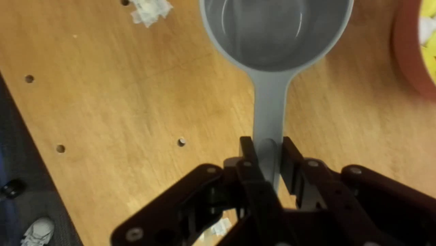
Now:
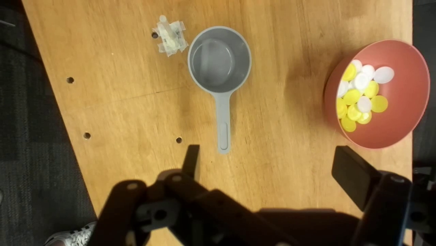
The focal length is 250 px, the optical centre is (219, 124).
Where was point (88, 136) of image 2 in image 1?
[62, 149]
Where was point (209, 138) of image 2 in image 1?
[224, 134]
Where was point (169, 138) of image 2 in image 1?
[167, 141]
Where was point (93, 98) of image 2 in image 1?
[61, 99]
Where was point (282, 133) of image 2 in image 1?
[333, 114]
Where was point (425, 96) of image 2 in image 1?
out of view
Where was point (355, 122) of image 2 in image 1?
out of view
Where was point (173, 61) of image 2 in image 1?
[156, 32]
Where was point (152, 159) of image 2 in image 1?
[148, 172]
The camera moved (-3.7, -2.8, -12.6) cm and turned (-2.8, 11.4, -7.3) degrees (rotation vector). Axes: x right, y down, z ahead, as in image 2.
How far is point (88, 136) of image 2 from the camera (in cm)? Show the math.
Match in image 1: (62, 149)
Lens distortion: small
Corrected for the turn = (62, 149) rotated by (2.8, -11.4, 7.3) degrees = (-20, 113)
Shift in x = -20 - 88 = -108 px
Pixels from centre = -20 - 219 = -239 px
Depth = (focal length * move right - pixels from centre * move ahead) / shift = (250 * (-3.7) - (-239) * (-12.6)) / (-108) = (-925 - 3011.4) / (-108) = -3936.4 / (-108) = 36.4 cm
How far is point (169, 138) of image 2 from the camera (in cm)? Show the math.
Match in image 1: (167, 141)
Lens distortion: small
Corrected for the turn = (167, 141) rotated by (2.8, -11.4, 7.3) degrees = (111, 119)
Shift in x = 111 - 169 = -58 px
Pixels from centre = 111 - 219 = -108 px
Depth = (focal length * move right - pixels from centre * move ahead) / shift = (250 * (-3.7) - (-108) * (-12.6)) / (-58) = (-925 - 1360.8) / (-58) = -2285.8 / (-58) = 39.4 cm
